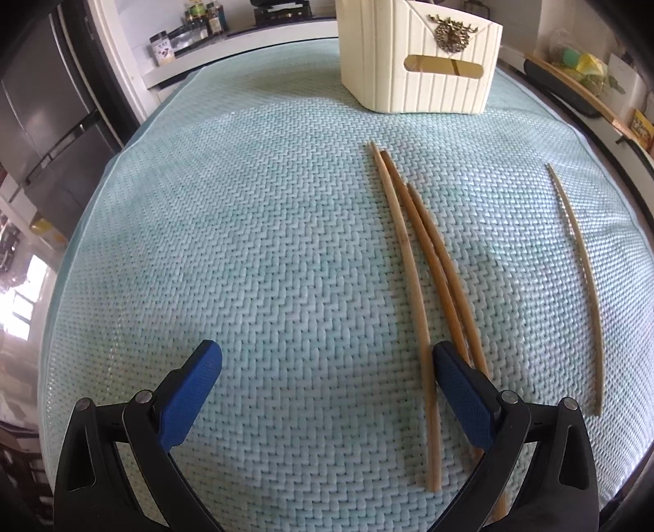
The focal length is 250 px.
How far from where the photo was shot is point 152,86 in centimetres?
45.4

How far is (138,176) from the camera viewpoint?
0.713 feet

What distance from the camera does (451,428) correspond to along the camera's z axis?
0.093 metres

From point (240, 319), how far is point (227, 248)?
50 millimetres

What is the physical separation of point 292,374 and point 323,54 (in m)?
0.528

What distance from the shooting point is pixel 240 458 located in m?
0.095

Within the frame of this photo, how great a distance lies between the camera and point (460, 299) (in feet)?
0.390

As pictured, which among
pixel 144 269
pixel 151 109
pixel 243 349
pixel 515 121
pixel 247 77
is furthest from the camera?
pixel 151 109

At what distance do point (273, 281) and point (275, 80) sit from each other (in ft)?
1.119

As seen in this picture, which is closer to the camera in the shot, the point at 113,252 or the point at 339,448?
the point at 339,448

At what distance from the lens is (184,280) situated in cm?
14.6

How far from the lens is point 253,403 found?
10.9cm

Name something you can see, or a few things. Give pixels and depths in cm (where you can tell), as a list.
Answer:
- holder (421,61)
- mat (245,246): 15.3 cm

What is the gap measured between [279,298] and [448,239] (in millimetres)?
106

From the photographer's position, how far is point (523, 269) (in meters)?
0.127

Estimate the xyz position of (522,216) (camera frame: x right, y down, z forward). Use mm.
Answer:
(152, -43, 148)

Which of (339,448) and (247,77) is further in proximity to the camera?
(247,77)

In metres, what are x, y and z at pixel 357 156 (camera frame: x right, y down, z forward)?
(0.026, -0.091, 0.186)
